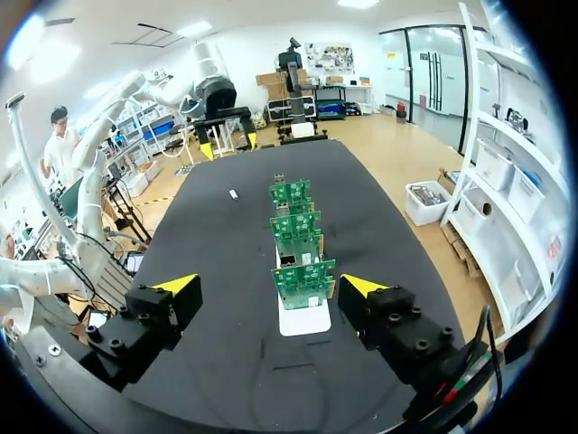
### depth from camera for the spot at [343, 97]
~3.60 meters.

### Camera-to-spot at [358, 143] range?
~2.51 meters.

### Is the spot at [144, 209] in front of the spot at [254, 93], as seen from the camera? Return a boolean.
True

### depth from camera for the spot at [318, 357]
~0.21 meters.

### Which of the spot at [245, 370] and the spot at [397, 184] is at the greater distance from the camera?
The spot at [397, 184].

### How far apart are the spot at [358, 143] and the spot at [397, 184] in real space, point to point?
~1.12 meters.

